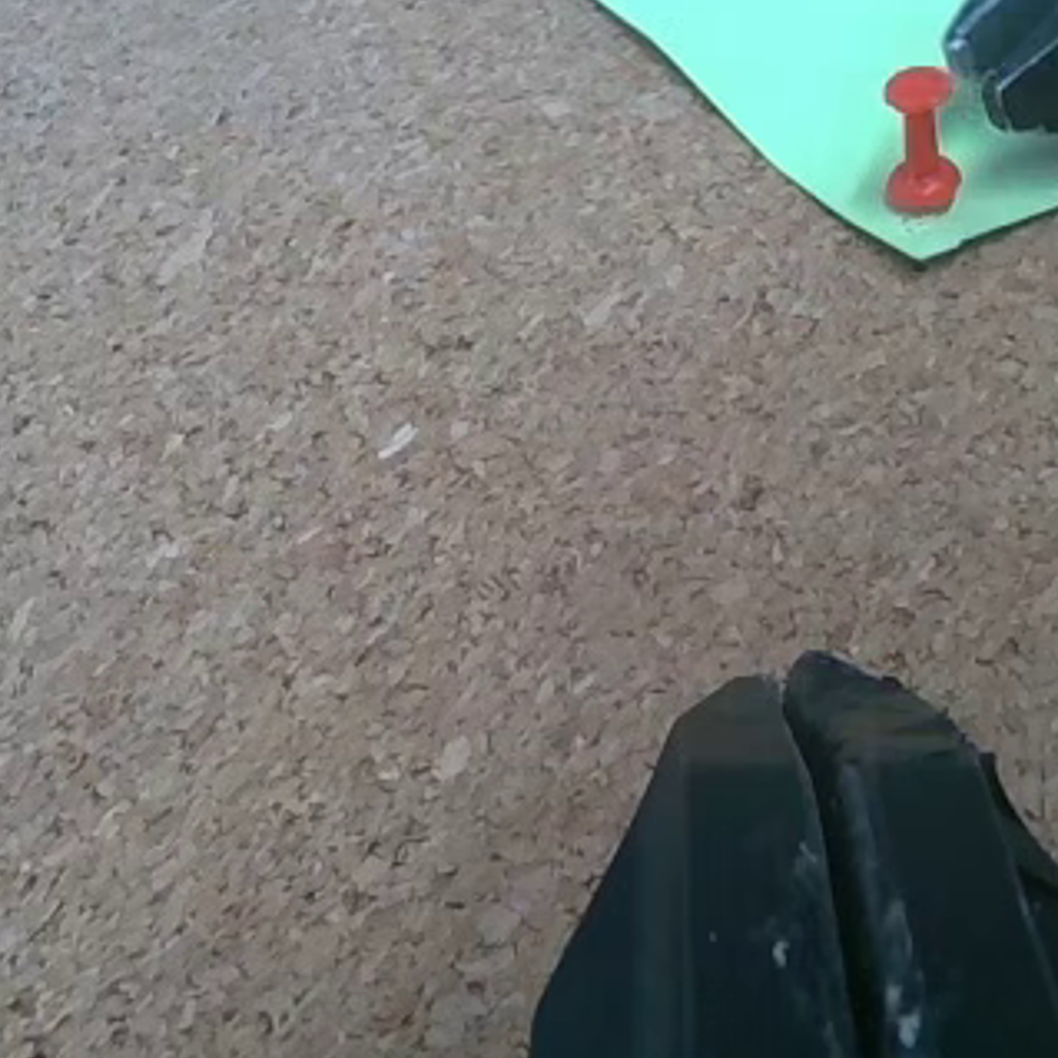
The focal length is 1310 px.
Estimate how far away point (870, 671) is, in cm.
10.8
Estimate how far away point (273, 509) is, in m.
0.123
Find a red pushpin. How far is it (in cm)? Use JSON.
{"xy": [923, 184], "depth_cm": 13.6}
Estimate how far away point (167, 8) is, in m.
0.176
